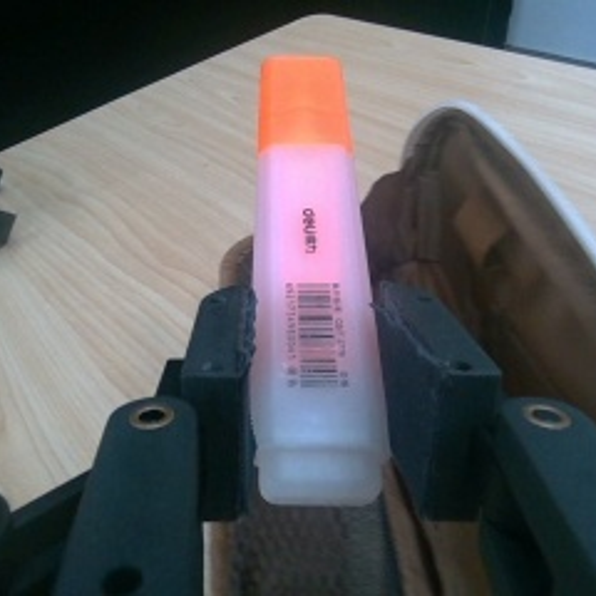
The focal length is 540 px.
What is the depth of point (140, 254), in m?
0.344
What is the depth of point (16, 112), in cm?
62.2
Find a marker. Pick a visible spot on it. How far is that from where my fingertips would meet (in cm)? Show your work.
Where the fingertips would meet: pixel (312, 329), depth ≈ 11.2 cm
Marker: pixel (316, 383), depth ≈ 8.7 cm
Ahead = object depth - fingertip depth = 8.7 - 11.2 = -2.5 cm
Right of the fingertips ≈ -0.1 cm
Down from the fingertips ≈ 0.7 cm
Straight-line distance = √(ahead² + right² + down²) = √((-2.5)² + (-0.1)² + 0.7²) = 2.6 cm
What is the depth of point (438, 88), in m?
0.452
